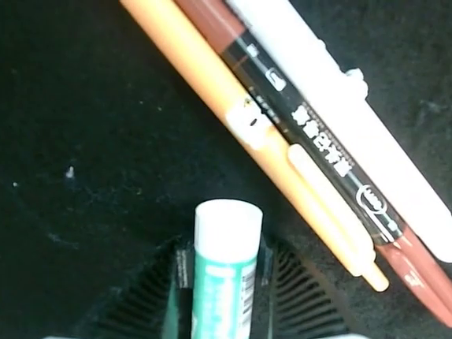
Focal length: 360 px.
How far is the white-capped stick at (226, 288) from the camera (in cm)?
12.0
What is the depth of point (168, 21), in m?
0.095
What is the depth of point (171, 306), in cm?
9.7
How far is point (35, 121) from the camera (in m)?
0.120
